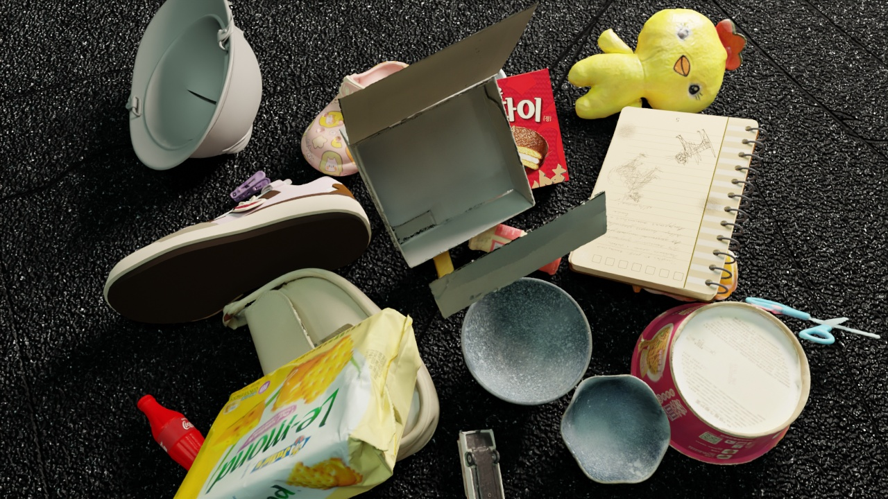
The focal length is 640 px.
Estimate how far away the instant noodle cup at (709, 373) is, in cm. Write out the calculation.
Edge pixels: (630, 373), (810, 373)
Real size parallel to the image plane ≈ 18.8 cm
Apparent size = 810 - 630 = 180 px
Depth = focal length * real size / apparent size = 640 * 18.8 / 180 = 66.8 cm
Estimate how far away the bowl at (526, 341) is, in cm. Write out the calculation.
Edge pixels: (460, 341), (592, 341)
Real size parallel to the image plane ≈ 14.3 cm
Apparent size = 592 - 460 = 132 px
Depth = focal length * real size / apparent size = 640 * 14.3 / 132 = 69.3 cm
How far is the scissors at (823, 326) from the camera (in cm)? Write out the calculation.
Edge pixels: (758, 307), (878, 335)
Real size parallel to the image plane ≈ 13.2 cm
Apparent size = sqrt((878 - 758)^2 + (335 - 307)^2) = 123 px
Depth = focal length * real size / apparent size = 640 * 13.2 / 123 = 68.7 cm
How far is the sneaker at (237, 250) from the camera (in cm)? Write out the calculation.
Edge pixels: (105, 300), (360, 204)
Real size parallel to the image plane ≈ 31.2 cm
Apparent size = sqrt((360 - 105)^2 + (300 - 204)^2) = 272 px
Depth = focal length * real size / apparent size = 640 * 31.2 / 272 = 73.4 cm
